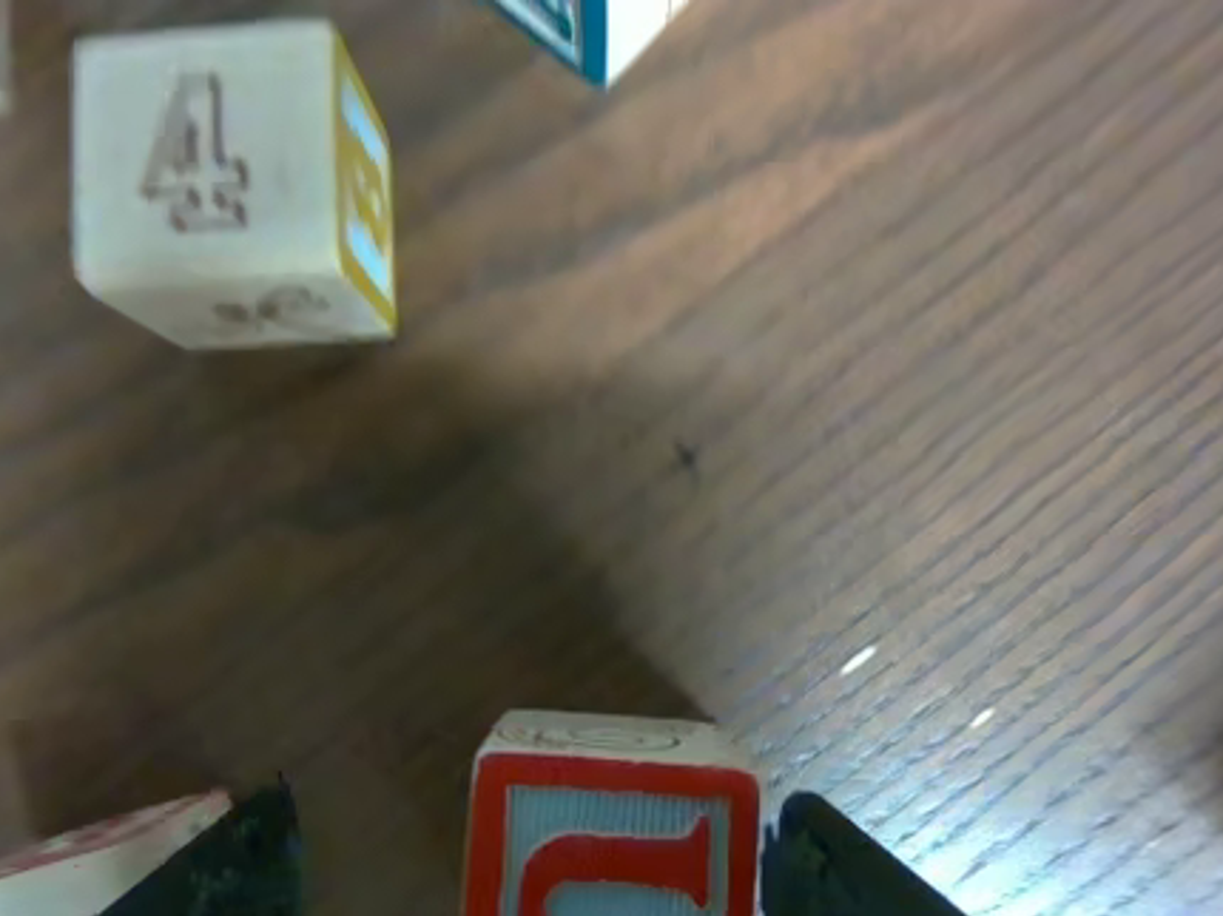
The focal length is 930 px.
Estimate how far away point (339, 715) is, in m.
0.126
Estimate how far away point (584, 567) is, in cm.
12.6
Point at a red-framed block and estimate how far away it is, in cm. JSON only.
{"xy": [612, 911], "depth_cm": 8.6}
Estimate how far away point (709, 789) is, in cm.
8.7
